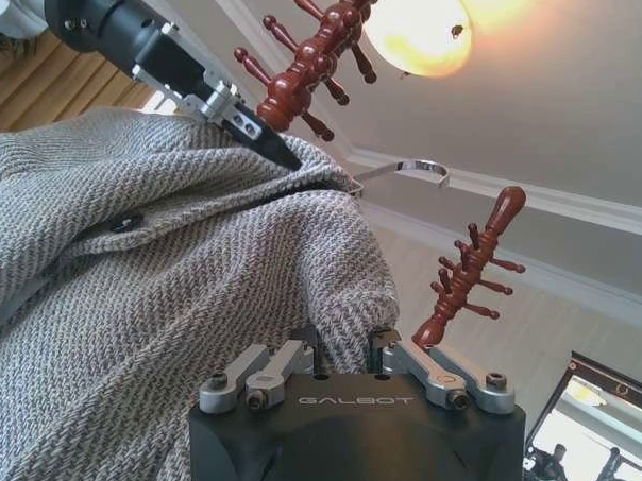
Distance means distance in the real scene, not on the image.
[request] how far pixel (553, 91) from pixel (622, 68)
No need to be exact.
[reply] 35 centimeters
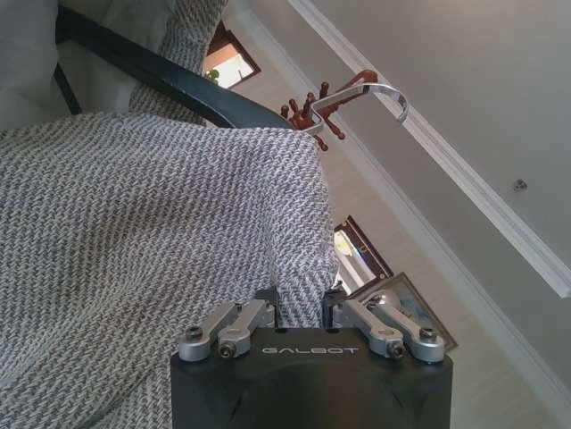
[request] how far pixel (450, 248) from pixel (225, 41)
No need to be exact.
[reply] 404 centimeters
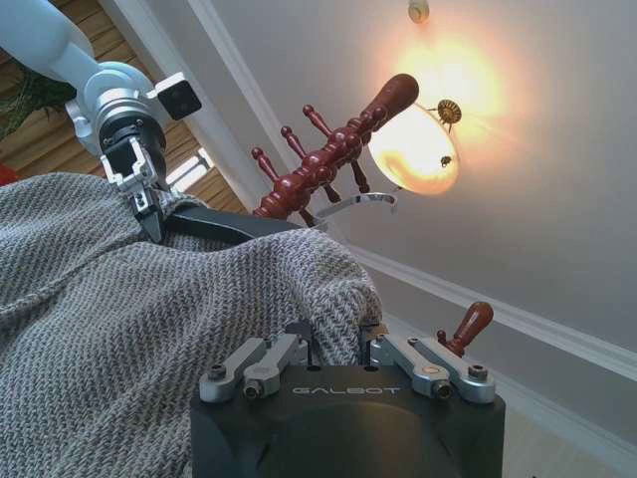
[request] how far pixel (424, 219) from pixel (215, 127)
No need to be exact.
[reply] 263 centimeters
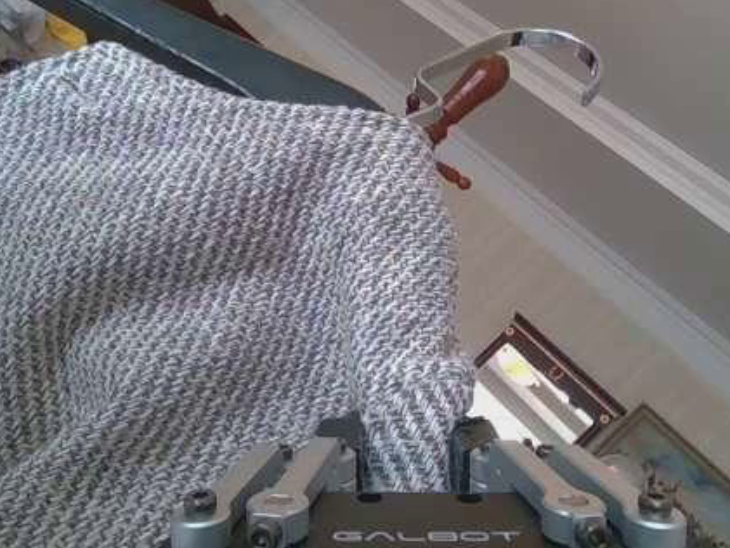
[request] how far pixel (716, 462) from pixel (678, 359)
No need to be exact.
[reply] 53 centimeters
